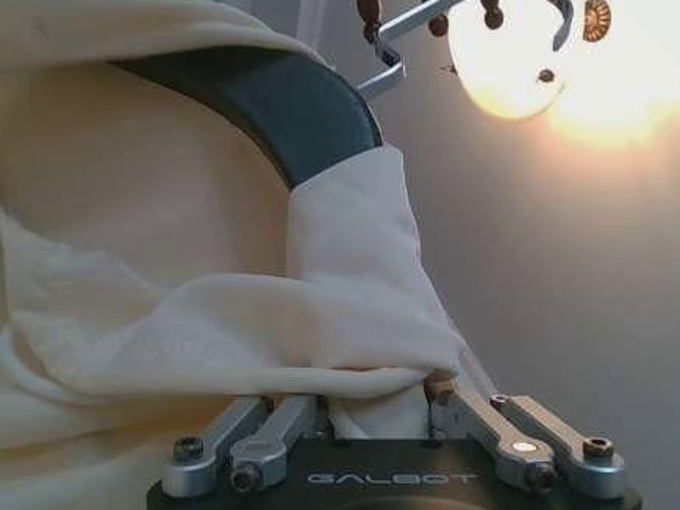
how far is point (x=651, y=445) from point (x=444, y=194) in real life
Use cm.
Somewhere around 138.4 cm.
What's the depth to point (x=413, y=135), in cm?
Roughly 308.4 cm.
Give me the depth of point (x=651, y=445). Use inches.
83.5 in.
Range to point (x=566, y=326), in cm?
237.8 cm or so.
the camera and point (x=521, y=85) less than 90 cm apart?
no
